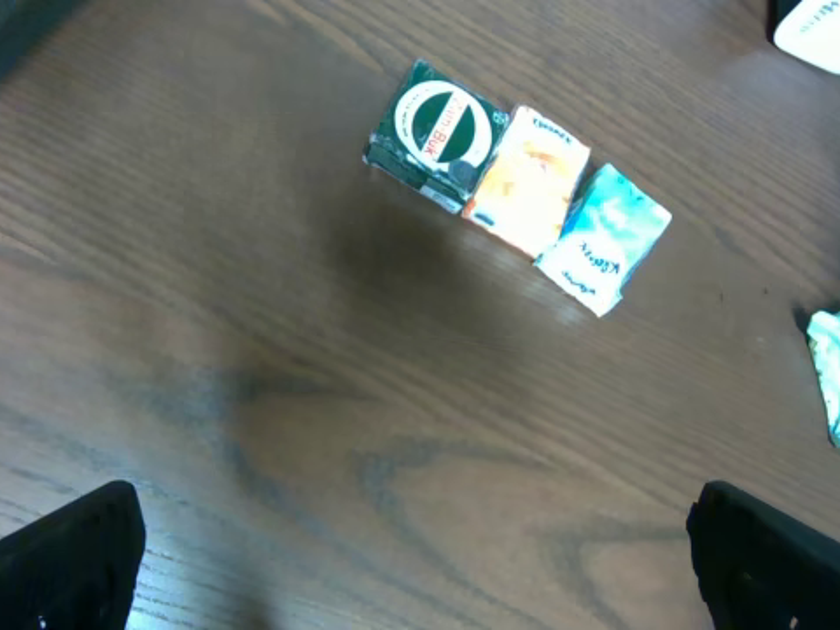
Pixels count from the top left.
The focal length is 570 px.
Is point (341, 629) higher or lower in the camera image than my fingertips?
lower
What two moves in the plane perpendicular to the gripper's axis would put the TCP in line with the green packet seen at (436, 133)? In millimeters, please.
14 mm to the right, 26 mm up
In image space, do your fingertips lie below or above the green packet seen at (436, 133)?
below
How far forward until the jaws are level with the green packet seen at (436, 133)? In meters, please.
0.248 m
